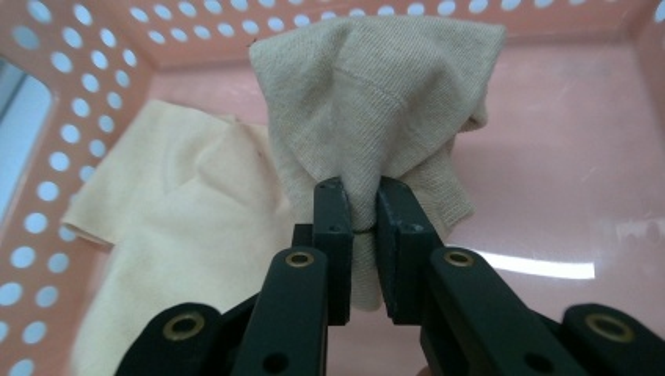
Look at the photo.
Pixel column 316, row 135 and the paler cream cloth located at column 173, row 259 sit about 9.4cm from each other.
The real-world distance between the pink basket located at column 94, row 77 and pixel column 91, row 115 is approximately 2.0cm.
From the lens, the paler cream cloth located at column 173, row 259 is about 14.8cm away.
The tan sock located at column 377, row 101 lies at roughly 8.3cm from the camera.
